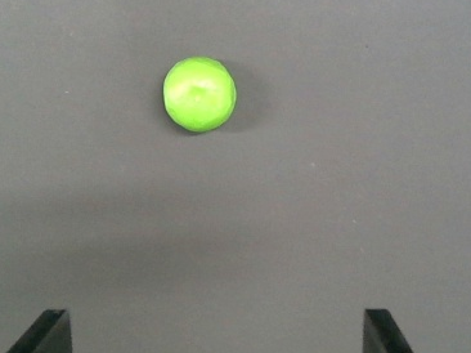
Not the length, the width: how wide is the apple @ (200, 94)?
(A) 7.3 cm
(B) 3.8 cm
=> A
